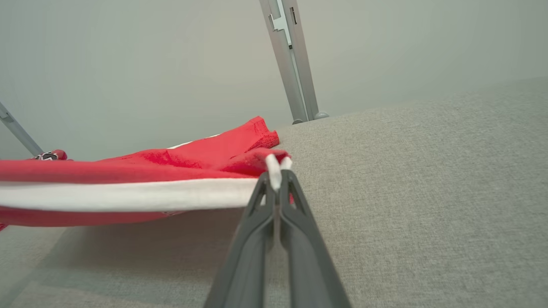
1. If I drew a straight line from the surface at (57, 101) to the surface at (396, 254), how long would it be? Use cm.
101.6
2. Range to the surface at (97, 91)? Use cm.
73.1
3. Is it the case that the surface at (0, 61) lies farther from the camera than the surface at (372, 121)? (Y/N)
Y
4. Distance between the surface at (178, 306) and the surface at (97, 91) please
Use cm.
78.0
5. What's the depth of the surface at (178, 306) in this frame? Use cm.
18.1
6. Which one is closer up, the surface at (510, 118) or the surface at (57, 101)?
surface at (510, 118)
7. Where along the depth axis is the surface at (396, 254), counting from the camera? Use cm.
17.0
